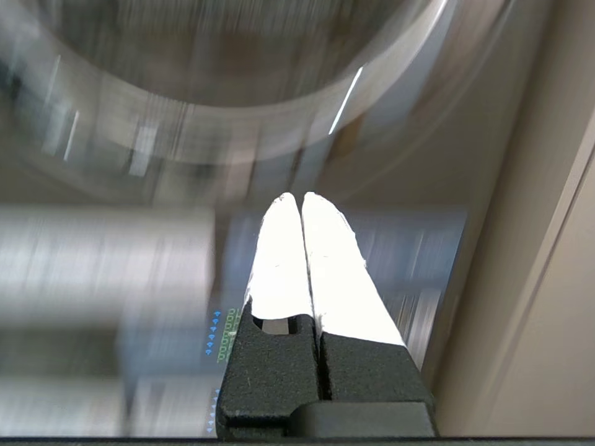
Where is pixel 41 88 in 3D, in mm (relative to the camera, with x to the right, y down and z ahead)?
(-220, -116, 328)

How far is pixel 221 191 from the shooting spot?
0.401 metres

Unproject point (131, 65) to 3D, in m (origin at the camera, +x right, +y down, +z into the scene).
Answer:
(-0.142, -0.135, 0.335)

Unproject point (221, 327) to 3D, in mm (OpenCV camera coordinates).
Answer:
(-91, 125, 475)

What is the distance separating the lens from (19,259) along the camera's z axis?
0.396 meters

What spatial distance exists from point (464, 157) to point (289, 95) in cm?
21.9

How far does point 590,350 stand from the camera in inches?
24.14

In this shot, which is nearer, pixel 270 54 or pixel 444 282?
pixel 270 54

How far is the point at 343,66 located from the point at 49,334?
16.94 inches

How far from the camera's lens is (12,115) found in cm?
33.5

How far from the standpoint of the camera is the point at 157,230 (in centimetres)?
40.6

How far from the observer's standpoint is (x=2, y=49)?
31.1 centimetres

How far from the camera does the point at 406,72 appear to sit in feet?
1.296

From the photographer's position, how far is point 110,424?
515mm

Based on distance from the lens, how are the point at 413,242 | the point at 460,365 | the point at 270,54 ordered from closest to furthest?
the point at 270,54
the point at 413,242
the point at 460,365

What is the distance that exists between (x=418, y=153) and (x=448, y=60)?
0.094 m

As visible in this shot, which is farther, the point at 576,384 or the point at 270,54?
the point at 576,384

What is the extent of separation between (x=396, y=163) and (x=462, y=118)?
8.4 centimetres

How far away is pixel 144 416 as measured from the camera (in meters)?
0.518

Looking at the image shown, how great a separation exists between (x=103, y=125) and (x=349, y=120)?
9.06 inches

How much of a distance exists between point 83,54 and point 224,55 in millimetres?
117

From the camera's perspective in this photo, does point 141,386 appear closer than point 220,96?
No

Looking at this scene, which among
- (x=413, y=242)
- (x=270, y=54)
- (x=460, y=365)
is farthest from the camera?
(x=460, y=365)
